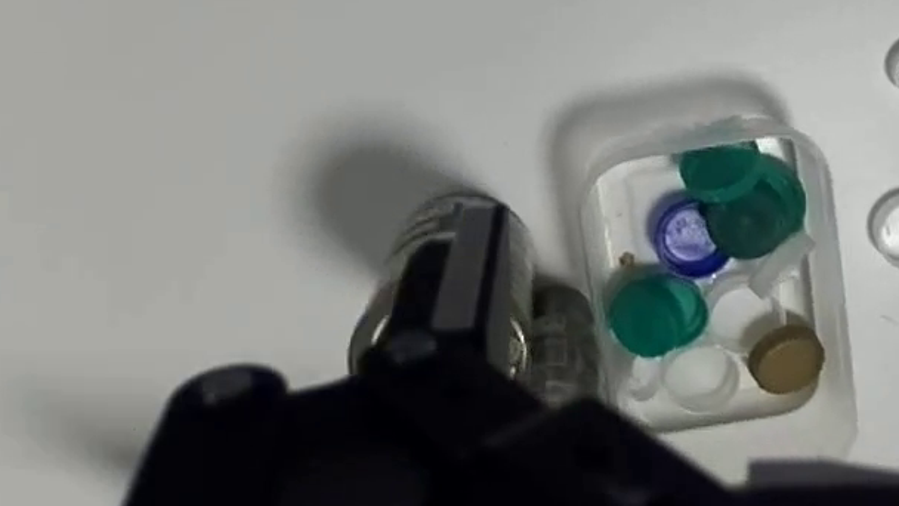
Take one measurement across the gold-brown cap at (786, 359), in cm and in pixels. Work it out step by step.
Real size: about 3.8 cm
Opposite edges: (754, 376), (820, 343)
Apparent size = sqrt((820 - 754)^2 + (376 - 343)^2) = 74 px
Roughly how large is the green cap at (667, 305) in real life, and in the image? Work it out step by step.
Real size: about 4.8 cm
Opposite edges: (614, 332), (698, 290)
Apparent size = sqrt((698 - 614)^2 + (332 - 290)^2) = 94 px
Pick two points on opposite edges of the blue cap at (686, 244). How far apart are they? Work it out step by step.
Real size: about 4.3 cm
Opposite edges: (664, 202), (703, 277)
Apparent size = sqrt((703 - 664)^2 + (277 - 202)^2) = 85 px
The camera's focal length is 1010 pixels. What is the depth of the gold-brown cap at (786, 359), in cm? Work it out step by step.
Depth = focal length * real size / apparent size = 1010 * 3.8 / 74 = 51.9 cm
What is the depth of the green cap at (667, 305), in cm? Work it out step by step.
Depth = focal length * real size / apparent size = 1010 * 4.8 / 94 = 51.6 cm
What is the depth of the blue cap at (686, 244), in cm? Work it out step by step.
Depth = focal length * real size / apparent size = 1010 * 4.3 / 85 = 51.1 cm
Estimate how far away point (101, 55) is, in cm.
48.4
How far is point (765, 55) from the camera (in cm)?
49.2
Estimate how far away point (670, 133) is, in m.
0.502
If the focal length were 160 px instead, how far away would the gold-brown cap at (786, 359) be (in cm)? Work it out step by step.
Depth = focal length * real size / apparent size = 160 * 3.8 / 74 = 8.2 cm
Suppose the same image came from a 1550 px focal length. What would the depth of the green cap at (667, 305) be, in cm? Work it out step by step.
Depth = focal length * real size / apparent size = 1550 * 4.8 / 94 = 79.1 cm
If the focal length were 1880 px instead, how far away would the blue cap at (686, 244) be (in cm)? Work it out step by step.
Depth = focal length * real size / apparent size = 1880 * 4.3 / 85 = 95.1 cm
